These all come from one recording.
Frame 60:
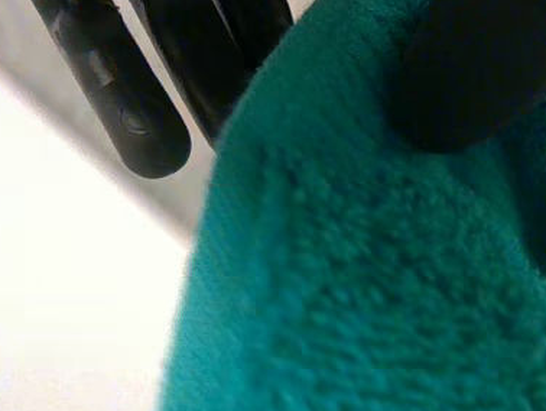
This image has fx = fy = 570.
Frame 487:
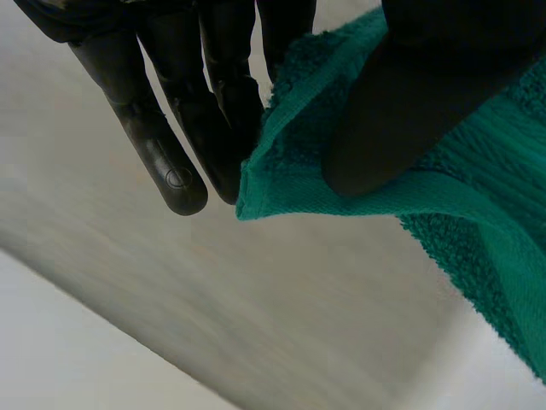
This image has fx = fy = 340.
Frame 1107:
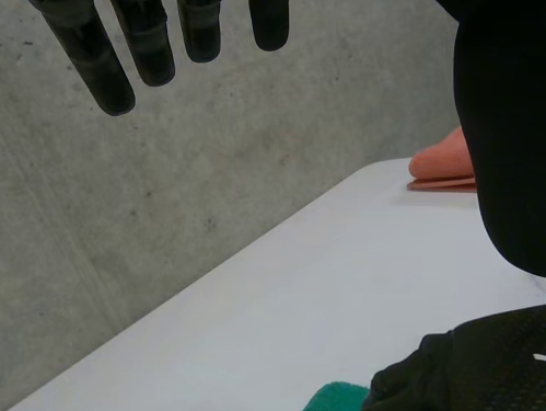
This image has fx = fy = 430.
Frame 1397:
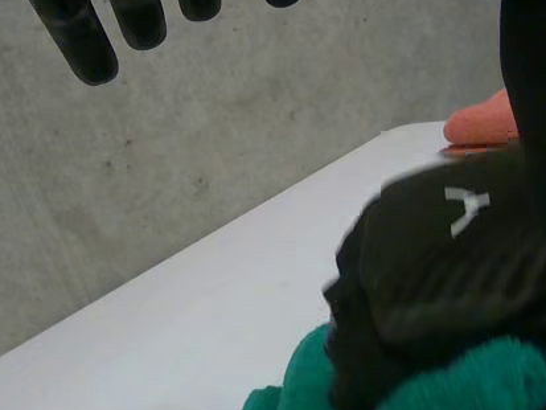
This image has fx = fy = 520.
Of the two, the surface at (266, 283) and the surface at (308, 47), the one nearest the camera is the surface at (266, 283).
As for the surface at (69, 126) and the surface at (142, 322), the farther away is the surface at (69, 126).
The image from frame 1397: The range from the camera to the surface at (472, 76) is 116.6 cm.
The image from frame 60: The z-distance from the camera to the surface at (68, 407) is 54.3 cm.
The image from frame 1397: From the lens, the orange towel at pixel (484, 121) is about 64.2 cm away.
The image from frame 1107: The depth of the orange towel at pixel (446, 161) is 64.1 cm.
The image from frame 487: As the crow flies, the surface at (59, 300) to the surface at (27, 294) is 4.7 cm.
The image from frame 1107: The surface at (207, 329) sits 54.8 cm from the camera.
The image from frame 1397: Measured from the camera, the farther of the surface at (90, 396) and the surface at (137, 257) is the surface at (137, 257).
